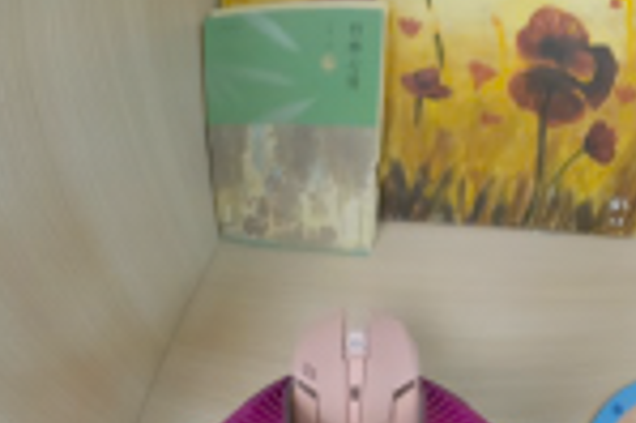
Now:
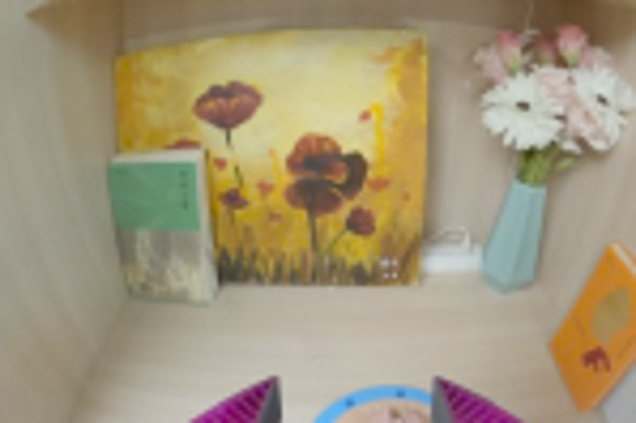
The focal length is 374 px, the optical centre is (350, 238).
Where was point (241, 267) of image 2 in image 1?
[421, 195]
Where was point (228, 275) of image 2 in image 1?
[396, 209]
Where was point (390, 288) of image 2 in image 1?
[611, 239]
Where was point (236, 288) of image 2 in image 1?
[408, 230]
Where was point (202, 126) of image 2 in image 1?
out of view
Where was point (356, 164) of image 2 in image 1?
[605, 61]
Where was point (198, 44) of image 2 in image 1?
out of view
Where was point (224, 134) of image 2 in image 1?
out of view
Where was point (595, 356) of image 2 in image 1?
out of view
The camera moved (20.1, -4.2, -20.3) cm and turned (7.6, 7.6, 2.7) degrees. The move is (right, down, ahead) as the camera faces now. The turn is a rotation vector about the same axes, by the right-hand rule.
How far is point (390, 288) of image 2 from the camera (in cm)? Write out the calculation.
Match in image 1: (611, 239)
Lens distortion: too large to triangulate
Depth ≈ 61.5 cm
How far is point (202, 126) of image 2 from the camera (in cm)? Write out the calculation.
Match in image 1: out of view, so can't triangulate
Depth ≈ 51.5 cm
